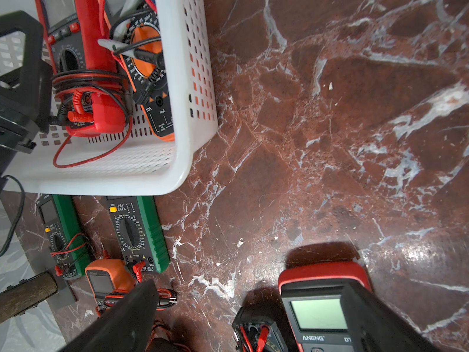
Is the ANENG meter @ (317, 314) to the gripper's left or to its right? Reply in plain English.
Looks like right.
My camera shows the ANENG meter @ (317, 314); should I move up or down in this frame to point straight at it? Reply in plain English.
The answer is down.
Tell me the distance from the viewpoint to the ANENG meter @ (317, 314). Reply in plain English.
It's 0.197 metres away.
